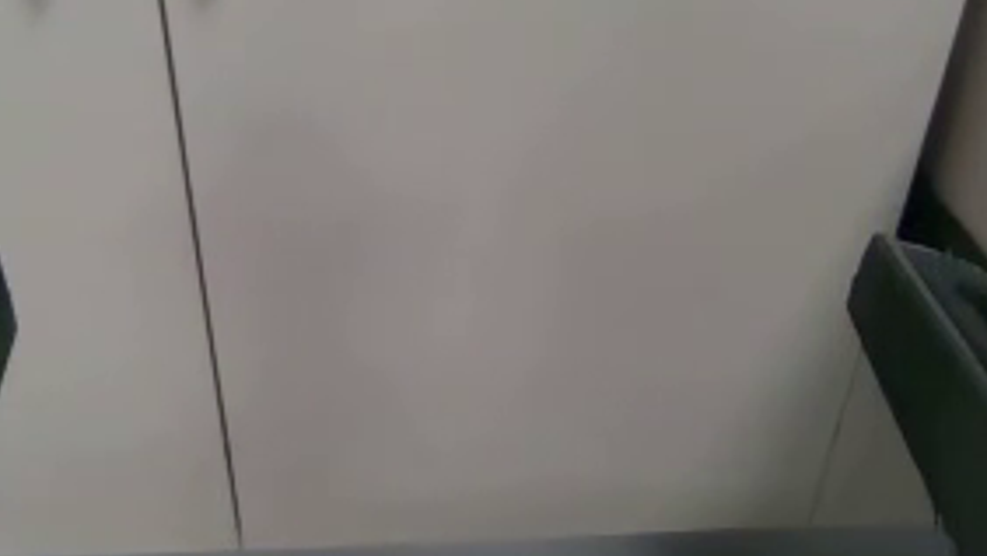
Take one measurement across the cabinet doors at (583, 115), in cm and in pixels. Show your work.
Physical size ≈ 40.6 cm
Endpoints: (183, 115), (925, 115)
Apparent size = 925 − 183 = 742 px
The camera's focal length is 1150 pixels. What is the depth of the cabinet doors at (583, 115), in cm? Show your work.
Distance = focal length × physical size / apparent size = 1150 × 40.6 / 742 = 62.9 cm
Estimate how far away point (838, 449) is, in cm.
77.6
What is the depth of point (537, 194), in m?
0.650
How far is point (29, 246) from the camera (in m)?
0.663
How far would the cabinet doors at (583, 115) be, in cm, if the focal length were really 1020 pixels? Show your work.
Distance = focal length × physical size / apparent size = 1020 × 40.6 / 742 = 55.8 cm
